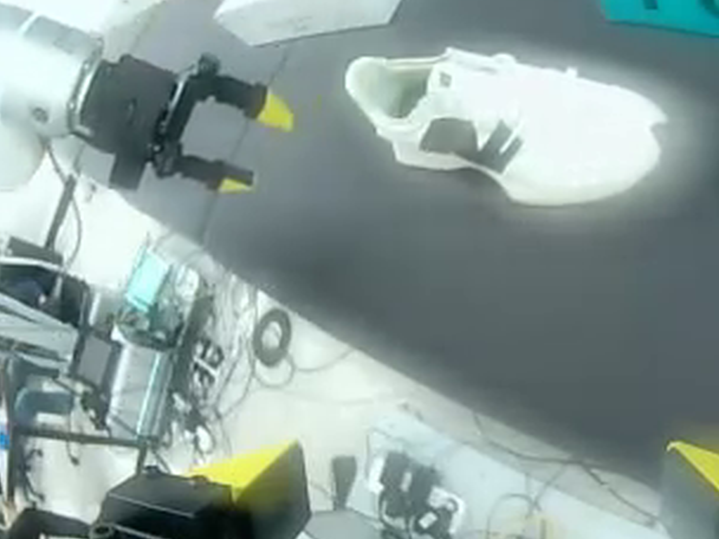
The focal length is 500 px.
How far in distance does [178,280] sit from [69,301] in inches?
26.04

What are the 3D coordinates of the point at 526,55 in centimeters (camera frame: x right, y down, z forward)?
(16.5, -22.8, 47.1)

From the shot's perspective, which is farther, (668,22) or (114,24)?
(114,24)

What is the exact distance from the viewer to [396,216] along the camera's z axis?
1.700ft

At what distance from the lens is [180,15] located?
133.8 centimetres

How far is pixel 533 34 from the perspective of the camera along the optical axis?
1.553ft

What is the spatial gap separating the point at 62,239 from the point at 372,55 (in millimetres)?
4609

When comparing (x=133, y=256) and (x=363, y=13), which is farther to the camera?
(x=133, y=256)

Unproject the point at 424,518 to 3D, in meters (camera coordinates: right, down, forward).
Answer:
(0.123, 0.572, 1.043)

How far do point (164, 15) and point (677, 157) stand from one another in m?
1.696

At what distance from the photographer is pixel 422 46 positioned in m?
0.577

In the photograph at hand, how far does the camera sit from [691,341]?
0.992ft

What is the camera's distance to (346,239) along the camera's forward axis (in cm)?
55.5

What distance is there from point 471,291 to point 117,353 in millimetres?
1853

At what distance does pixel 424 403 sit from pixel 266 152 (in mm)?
809

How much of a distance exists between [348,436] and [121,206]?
2.551 meters

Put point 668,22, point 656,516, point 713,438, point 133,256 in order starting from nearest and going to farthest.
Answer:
point 713,438, point 668,22, point 656,516, point 133,256

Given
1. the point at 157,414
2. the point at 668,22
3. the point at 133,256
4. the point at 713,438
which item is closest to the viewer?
the point at 713,438

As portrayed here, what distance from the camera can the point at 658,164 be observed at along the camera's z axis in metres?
0.352

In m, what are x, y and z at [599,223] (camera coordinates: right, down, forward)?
(0.195, -0.039, 0.375)

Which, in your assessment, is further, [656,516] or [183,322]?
[183,322]

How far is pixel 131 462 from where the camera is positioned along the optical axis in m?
2.319

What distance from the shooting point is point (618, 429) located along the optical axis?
0.322 meters
